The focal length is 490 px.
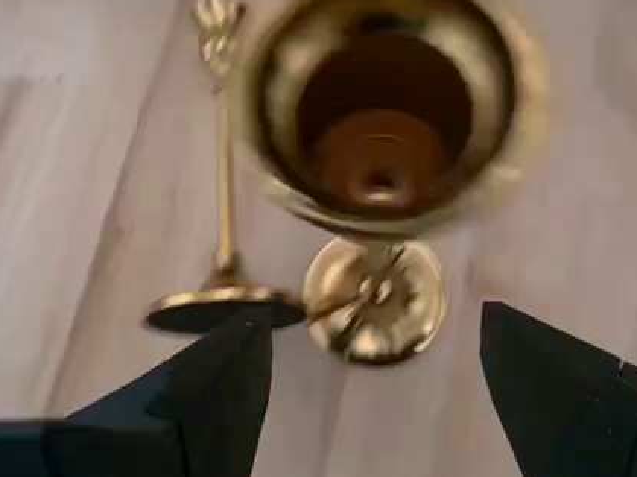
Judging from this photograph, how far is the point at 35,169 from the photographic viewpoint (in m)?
0.270

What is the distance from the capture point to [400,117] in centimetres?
18.4

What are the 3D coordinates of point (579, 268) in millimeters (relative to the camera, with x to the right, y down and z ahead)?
(128, 14, 236)

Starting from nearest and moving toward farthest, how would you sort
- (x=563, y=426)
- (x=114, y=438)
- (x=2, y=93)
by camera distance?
1. (x=114, y=438)
2. (x=563, y=426)
3. (x=2, y=93)

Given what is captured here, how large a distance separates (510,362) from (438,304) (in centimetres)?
14.9

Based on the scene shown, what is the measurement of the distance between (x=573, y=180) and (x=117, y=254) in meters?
0.236

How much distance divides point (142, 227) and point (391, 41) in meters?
0.158

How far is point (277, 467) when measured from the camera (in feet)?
0.746

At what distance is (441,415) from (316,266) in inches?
3.61

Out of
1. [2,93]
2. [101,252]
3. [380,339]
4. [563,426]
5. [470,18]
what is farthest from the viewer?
[2,93]

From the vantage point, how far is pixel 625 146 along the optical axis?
0.247 m

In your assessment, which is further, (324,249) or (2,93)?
(2,93)

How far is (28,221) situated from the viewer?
26.4 cm

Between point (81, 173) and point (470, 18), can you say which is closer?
point (470, 18)

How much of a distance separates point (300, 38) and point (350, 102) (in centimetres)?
2.9

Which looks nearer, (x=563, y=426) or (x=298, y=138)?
(x=563, y=426)

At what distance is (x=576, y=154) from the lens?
0.248m

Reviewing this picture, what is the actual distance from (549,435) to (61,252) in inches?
9.83

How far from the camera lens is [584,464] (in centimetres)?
6.9

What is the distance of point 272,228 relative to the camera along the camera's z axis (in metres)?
0.252

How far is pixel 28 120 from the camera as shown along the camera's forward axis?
27.7cm

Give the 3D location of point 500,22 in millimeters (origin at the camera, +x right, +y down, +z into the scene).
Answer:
(59, -70, 156)

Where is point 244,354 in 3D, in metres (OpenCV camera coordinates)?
(-0.012, 0.019, 0.082)
